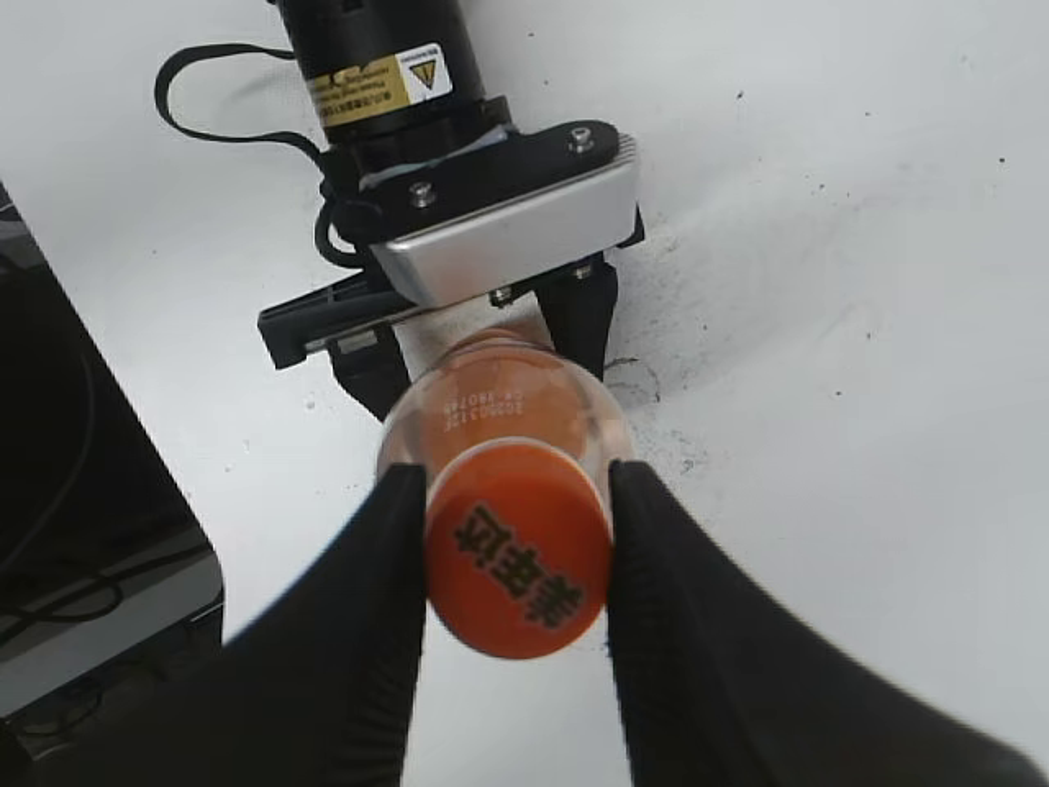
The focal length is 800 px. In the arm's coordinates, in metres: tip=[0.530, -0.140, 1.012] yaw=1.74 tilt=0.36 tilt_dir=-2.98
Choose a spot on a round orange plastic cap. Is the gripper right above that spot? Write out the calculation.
Round orange plastic cap: pixel (520, 556)
Going straight down, the gripper lands at: (520, 531)
Gap right in the picture ~ 0.000 m
Gap up in the picture ~ -0.002 m
Picture right, in the arm's axes = (cos(yaw), sin(yaw)) = (cos(1.74), sin(1.74)) = (-0.168, 0.986)
Picture up, in the arm's axes = (-sin(yaw), cos(yaw)) = (-0.986, -0.168)
Move = gap right * picture right + gap up * picture up = 0.000 * (-0.168, 0.986) + (-0.002) * (-0.986, -0.168) = (0.002, 0.000) m
Goal = tip + move = (0.530, -0.140) + (0.002, 0.000) = (0.532, -0.140) m
Length of the move = sqrt(0.002**2 + 0.000**2) = 0.002 m
Lined up (within 0.02 m)? 0.002 < 0.02, so yes
